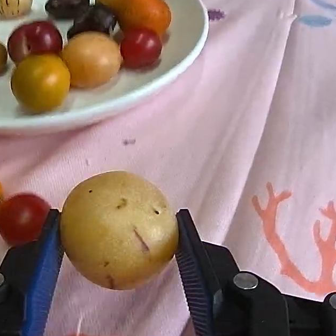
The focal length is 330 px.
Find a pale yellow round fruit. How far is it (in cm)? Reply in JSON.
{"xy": [119, 228], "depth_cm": 10.1}
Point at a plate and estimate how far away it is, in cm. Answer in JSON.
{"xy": [172, 76], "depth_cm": 19.4}
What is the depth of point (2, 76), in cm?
24.8
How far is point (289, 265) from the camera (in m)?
0.139
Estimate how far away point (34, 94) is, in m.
0.195
